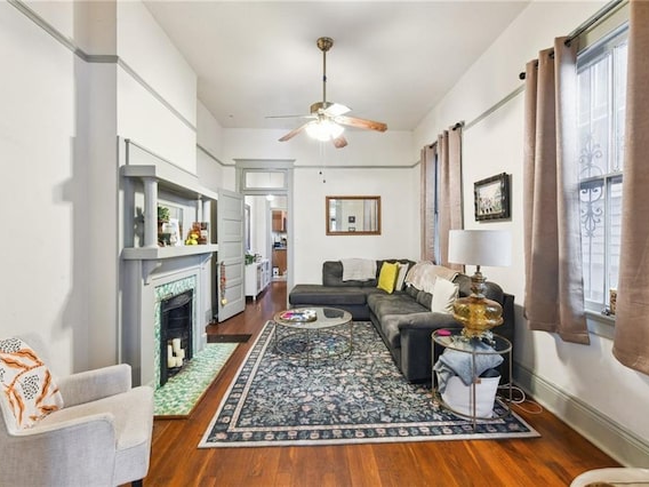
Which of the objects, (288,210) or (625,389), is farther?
(288,210)

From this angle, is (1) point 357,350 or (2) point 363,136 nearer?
(1) point 357,350

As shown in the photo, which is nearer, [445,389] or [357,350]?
[445,389]

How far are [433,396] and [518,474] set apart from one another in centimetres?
79

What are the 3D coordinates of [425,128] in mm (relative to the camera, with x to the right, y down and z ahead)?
(1654, -1885, 5013)

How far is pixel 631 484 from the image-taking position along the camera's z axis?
1.19 m

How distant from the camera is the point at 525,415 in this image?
2270 millimetres

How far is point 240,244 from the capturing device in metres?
5.36

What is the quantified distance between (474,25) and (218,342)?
4374 mm

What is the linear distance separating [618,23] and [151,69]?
338 cm

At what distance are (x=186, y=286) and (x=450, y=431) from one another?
267cm

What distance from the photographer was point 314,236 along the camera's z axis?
224 inches

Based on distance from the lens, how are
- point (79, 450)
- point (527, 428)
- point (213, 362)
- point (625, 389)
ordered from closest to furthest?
1. point (79, 450)
2. point (625, 389)
3. point (527, 428)
4. point (213, 362)

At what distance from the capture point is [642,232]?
1.57 meters

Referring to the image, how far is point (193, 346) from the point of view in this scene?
3.37 m

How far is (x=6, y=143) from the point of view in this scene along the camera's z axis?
65.4 inches

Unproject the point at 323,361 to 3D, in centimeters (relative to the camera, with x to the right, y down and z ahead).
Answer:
(-1, 123, 321)

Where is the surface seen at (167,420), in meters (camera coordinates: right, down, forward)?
(-1.15, 1.29, 2.24)

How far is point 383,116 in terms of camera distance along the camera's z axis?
4960mm

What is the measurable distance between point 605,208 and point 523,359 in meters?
1.40

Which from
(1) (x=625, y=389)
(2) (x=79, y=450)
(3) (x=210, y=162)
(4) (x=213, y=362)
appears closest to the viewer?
(2) (x=79, y=450)

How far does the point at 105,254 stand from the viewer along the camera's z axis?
2.24 metres

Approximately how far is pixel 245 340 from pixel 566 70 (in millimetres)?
4088
